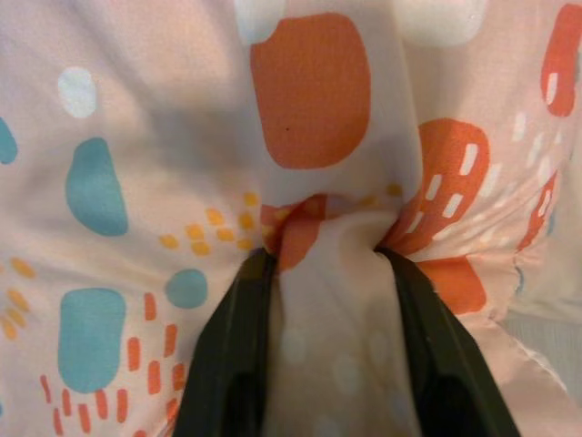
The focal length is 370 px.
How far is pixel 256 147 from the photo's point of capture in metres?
0.08

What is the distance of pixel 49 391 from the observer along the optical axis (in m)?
0.11

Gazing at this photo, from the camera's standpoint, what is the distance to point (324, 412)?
67 mm

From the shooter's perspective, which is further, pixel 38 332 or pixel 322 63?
pixel 38 332

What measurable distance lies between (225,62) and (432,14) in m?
0.04

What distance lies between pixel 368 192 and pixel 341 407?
1.68 inches

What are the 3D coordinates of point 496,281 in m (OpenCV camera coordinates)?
(0.063, 0.021, 0.113)

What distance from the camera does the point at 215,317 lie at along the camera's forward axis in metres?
0.07

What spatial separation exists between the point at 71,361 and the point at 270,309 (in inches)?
2.64

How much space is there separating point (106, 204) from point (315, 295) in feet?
0.18

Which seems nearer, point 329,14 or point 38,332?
point 329,14

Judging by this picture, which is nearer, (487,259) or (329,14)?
(329,14)

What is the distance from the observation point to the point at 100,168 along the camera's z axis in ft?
0.29

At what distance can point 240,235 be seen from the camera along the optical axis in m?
0.10

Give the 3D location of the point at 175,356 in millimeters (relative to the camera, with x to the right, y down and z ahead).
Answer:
(-32, 40, 104)

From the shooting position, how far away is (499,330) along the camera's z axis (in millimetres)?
122

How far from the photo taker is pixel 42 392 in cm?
10.8

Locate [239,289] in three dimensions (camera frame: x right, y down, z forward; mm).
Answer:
(-11, 16, 78)

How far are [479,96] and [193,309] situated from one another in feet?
0.29

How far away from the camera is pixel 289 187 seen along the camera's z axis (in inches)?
3.17

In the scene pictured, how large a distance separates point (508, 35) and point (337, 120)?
0.126ft
